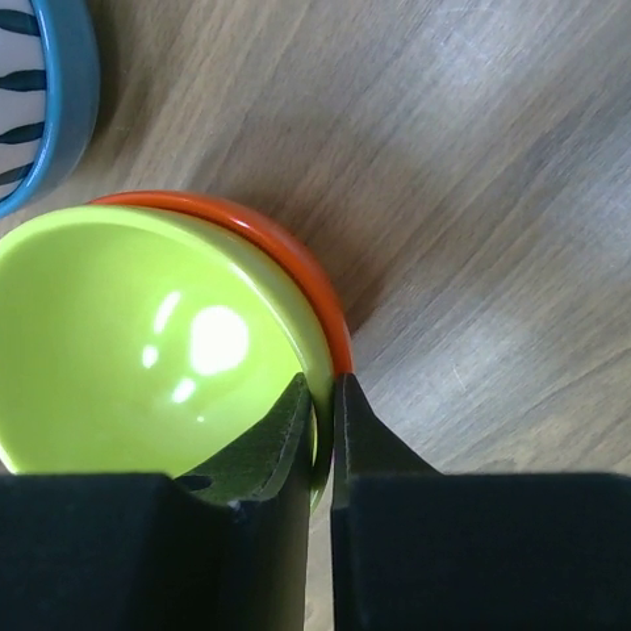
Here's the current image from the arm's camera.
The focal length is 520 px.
**Question:** vertically in the picture, does the orange bowl @ column 230, row 216 go down or up to reach the blue bowl @ column 70, row 46? Answer in JSON.
**Answer:** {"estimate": "up"}

**Question:** In the picture, does the blue bowl @ column 70, row 46 sit to the left or to the right of the jaws of the gripper? Answer in JSON.
**Answer:** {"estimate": "left"}

**Question:** Tell me whether the orange bowl @ column 230, row 216 is left or right of the blue bowl @ column 70, row 46 in the image. Answer in JSON.
**Answer:** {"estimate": "right"}

